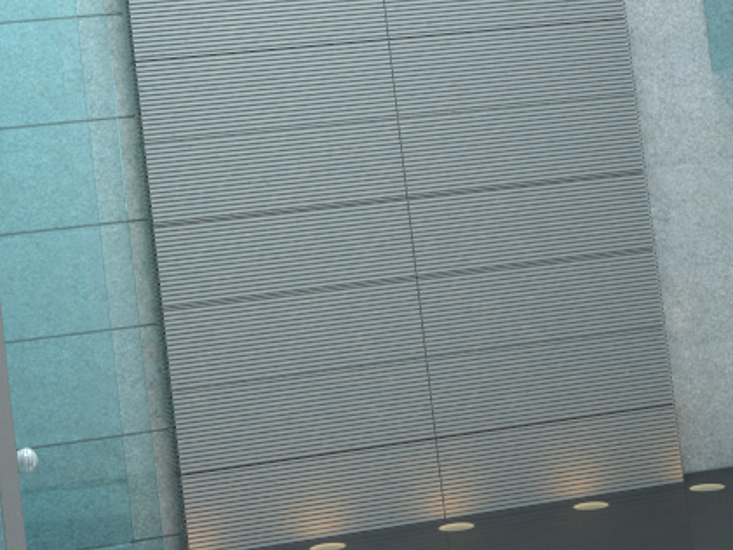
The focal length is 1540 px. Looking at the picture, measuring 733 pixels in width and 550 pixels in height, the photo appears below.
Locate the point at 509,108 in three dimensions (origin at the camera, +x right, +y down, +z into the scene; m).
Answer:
(0.56, -0.66, 6.09)

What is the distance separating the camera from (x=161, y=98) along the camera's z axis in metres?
5.75

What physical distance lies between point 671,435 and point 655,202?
3.13 ft

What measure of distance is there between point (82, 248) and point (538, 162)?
2.59 m

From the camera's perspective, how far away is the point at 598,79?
6.17 metres

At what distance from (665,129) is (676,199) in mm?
292

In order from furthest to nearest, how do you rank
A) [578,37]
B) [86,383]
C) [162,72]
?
[578,37], [162,72], [86,383]

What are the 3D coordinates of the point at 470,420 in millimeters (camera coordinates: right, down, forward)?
(400, 557, 6035)

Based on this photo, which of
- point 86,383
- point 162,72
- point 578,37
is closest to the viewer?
point 86,383

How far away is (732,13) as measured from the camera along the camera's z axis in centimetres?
628

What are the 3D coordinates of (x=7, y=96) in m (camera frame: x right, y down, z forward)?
(-0.93, -0.46, 3.94)

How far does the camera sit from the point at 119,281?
13.2 ft

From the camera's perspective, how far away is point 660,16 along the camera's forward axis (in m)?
6.45

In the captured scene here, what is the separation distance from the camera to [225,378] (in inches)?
229

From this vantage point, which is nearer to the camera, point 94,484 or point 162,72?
point 94,484

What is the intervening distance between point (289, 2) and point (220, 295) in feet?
3.78

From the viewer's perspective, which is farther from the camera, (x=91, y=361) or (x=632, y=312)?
(x=632, y=312)

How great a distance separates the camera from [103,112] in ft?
13.1

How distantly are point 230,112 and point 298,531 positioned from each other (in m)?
1.60

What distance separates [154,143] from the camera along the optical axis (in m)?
5.74

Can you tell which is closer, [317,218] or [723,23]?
[317,218]

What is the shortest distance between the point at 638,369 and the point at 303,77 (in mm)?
1764

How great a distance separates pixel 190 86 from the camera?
578 cm
